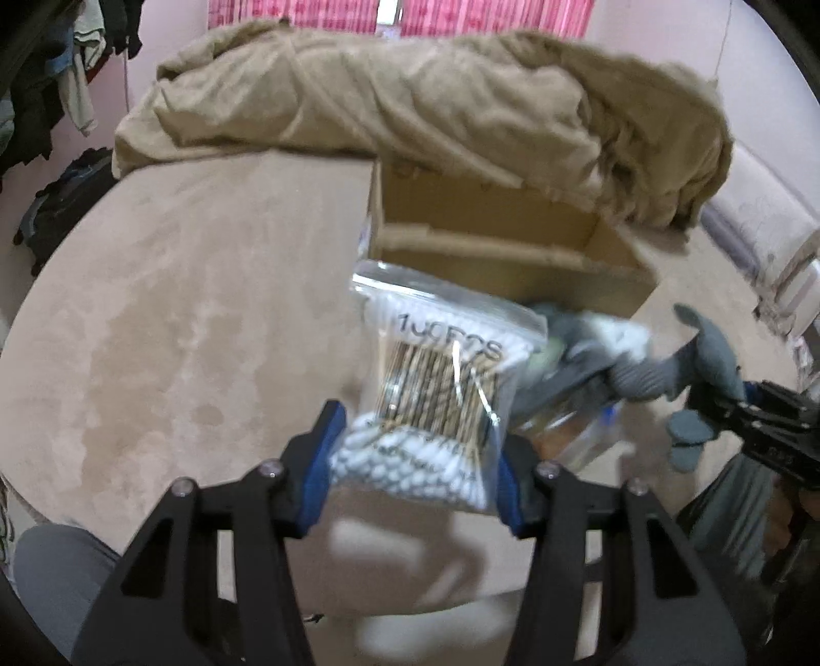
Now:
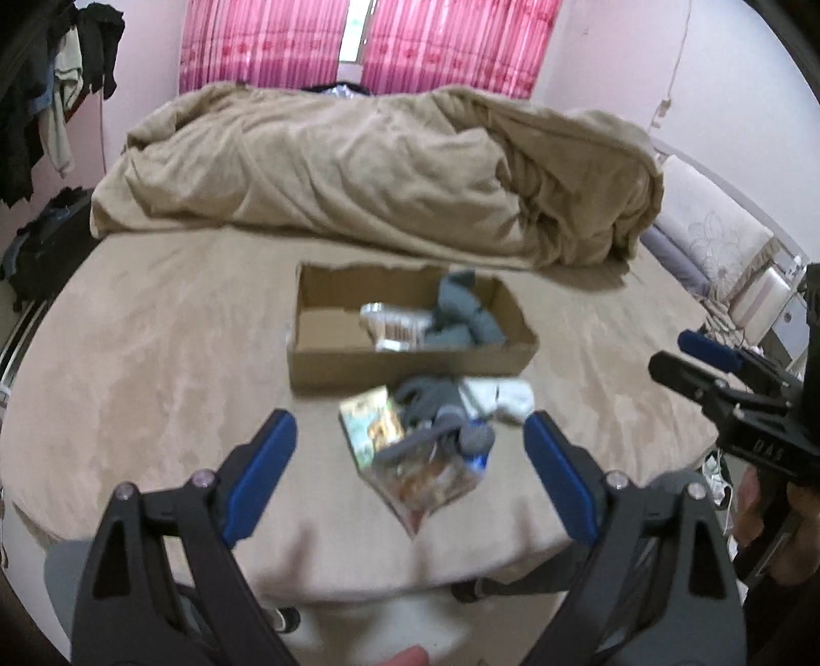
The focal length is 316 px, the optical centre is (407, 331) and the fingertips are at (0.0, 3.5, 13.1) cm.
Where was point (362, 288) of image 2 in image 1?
[450, 204]
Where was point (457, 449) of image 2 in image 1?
[609, 395]
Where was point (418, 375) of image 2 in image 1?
[542, 301]
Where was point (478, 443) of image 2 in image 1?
[646, 383]
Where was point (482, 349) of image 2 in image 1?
[606, 273]
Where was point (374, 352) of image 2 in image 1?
[496, 258]
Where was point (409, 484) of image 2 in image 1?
[544, 443]
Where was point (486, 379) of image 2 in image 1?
[607, 317]
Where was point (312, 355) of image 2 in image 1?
[411, 254]
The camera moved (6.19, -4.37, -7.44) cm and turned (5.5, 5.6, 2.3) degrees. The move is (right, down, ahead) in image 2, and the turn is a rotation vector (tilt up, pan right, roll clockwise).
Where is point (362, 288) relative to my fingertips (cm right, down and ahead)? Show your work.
Match in image 1: (450, 204)
Lens distortion: too large to triangulate
Depth by eye ≈ 35.9 cm
Right of the camera = (x − centre x) × depth ÷ focal length = (362 − 407) × 35.9 ÷ 316 = -5.1 cm
Down from the camera = (y − centre y) × depth ÷ focal length = (288 − 331) × 35.9 ÷ 316 = -4.9 cm
From the fingertips = (right, down, depth) − fingertips = (-5.1, -4.9, 35.9) − (0.0, 3.5, 13.1) = (-5.1, -8.4, 22.8) cm
Between the fingers? no
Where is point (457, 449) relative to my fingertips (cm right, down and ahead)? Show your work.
Match in image 1: (609, 395)
Lens distortion: too large to triangulate
Depth by eye ≈ 23.9 cm
Right of the camera ≈ 4.0 cm
Down from the camera ≈ 9.5 cm
From the fingertips = (right, down, depth) − fingertips = (4.0, 9.5, 23.9) − (0.0, 3.5, 13.1) = (4.0, 6.0, 10.8) cm
Between the fingers? no
